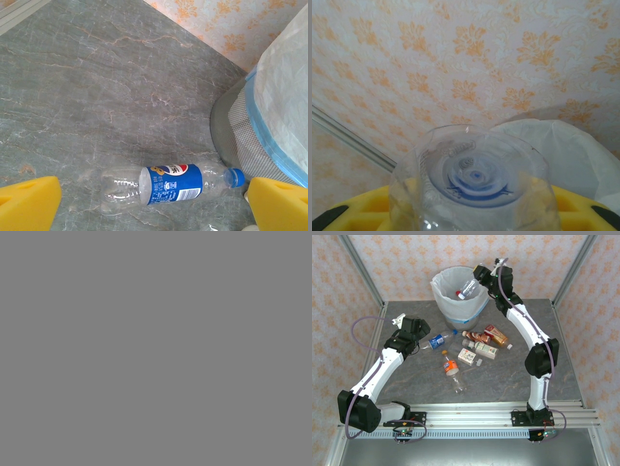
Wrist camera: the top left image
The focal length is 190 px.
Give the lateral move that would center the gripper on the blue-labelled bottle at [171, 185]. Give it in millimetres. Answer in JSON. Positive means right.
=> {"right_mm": 23}
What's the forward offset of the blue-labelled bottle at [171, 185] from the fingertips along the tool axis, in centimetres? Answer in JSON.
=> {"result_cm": 11.4}
